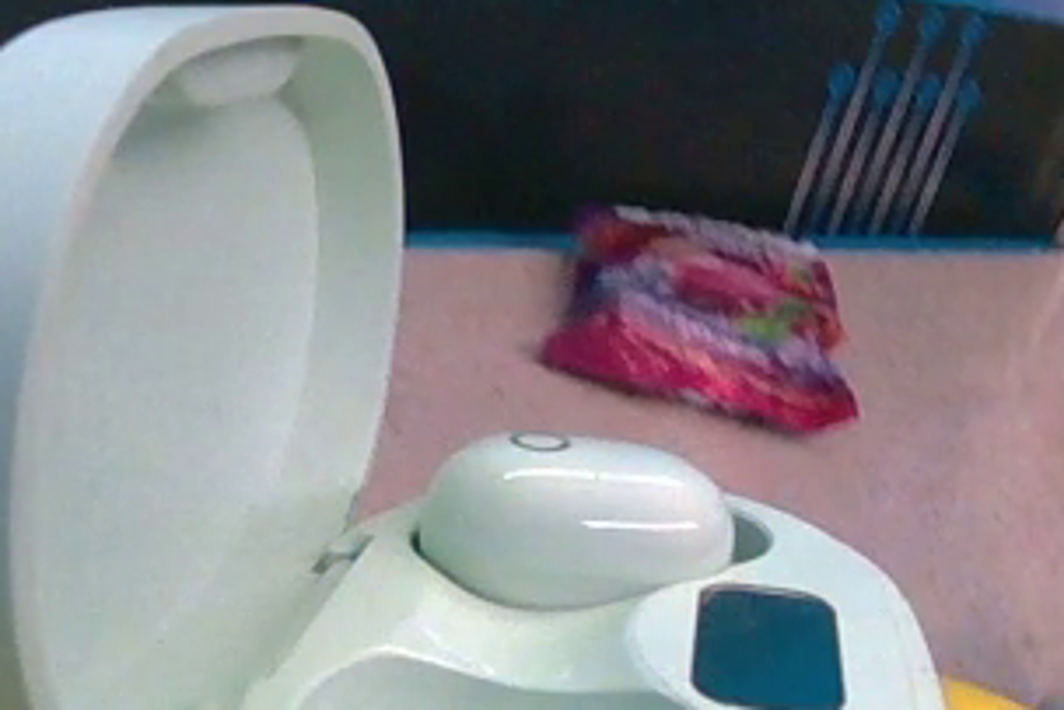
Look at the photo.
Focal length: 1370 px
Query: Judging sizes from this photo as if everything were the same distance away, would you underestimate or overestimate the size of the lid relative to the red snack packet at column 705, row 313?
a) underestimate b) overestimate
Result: b
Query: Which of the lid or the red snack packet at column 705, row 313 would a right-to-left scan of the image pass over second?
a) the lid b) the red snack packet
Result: a
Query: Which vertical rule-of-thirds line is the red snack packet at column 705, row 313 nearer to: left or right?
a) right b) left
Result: a
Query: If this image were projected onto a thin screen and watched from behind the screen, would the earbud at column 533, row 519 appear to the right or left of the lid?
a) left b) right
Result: a
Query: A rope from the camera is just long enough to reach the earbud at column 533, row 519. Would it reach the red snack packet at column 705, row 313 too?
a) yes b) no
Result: b
